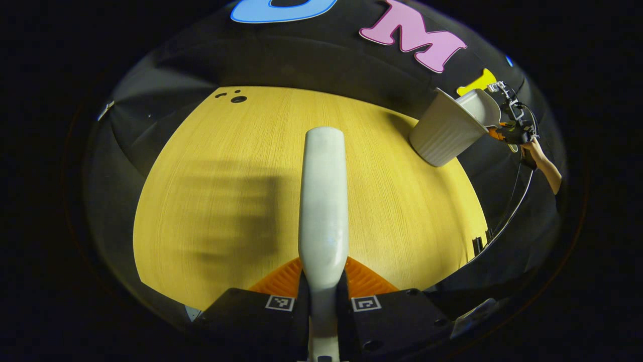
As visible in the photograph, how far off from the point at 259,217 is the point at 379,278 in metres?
0.206

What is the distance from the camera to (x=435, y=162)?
0.418 metres

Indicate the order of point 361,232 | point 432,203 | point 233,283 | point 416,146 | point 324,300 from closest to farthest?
point 324,300, point 233,283, point 361,232, point 432,203, point 416,146

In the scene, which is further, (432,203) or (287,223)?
(432,203)

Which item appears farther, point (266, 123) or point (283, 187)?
point (266, 123)

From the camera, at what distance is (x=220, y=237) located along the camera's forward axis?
0.207 metres

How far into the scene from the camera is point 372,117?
1.611 ft

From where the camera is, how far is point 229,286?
167mm

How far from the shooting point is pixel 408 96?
47.6 cm

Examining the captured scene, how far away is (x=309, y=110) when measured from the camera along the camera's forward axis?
1.402 ft

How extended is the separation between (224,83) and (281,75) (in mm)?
231

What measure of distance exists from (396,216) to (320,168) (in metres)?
0.252

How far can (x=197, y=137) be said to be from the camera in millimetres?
291

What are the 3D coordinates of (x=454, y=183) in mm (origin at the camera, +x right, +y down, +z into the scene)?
(475, -4, 427)

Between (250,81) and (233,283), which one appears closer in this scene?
(233,283)

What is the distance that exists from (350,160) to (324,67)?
373 millimetres

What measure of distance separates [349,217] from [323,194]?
18.0cm

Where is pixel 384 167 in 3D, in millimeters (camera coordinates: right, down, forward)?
(156, -48, 370)

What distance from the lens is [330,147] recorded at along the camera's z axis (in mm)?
132

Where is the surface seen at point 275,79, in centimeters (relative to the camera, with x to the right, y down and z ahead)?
(-16.0, -41.9, 43.8)

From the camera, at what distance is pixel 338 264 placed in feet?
0.322

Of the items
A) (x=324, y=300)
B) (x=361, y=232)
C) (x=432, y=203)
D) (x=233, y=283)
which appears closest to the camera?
(x=324, y=300)

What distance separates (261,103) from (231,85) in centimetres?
22.4
